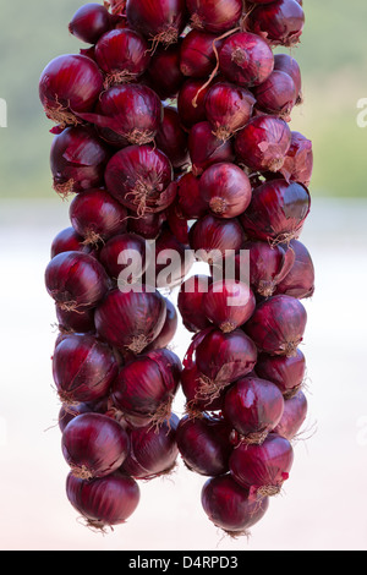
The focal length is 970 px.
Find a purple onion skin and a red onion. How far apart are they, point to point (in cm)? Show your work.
Purple onion skin: at (104, 498), depth ≈ 90.9 cm
Red onion: at (129, 114), depth ≈ 88.2 cm
Offset in the image plane ≈ 35.6 cm
Depth offset = 90.9 - 88.2 = 2.7 cm
Distance = √(offset in the image plane² + depth offset²) = √(35.6² + 2.7²) = 35.7 cm
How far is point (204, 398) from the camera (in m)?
0.89
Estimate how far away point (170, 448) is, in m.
0.95
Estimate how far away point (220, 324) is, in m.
0.87
